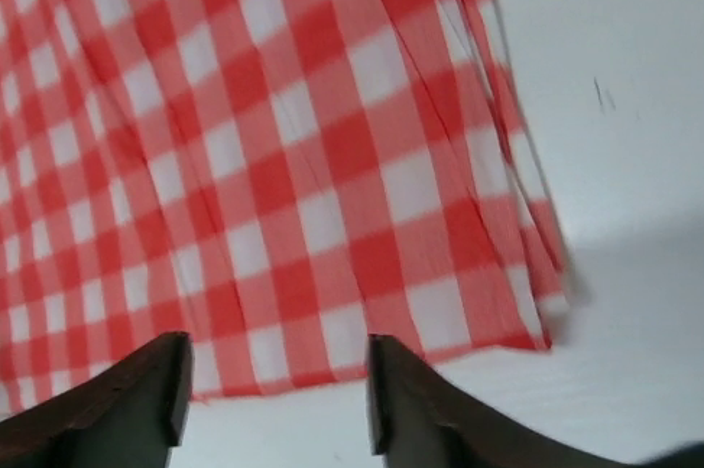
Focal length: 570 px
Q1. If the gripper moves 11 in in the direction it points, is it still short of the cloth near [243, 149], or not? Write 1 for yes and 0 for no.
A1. 0

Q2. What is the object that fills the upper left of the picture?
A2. A checked cloth

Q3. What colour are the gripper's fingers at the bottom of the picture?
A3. Black

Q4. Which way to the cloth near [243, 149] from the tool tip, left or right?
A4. left

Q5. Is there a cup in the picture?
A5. No

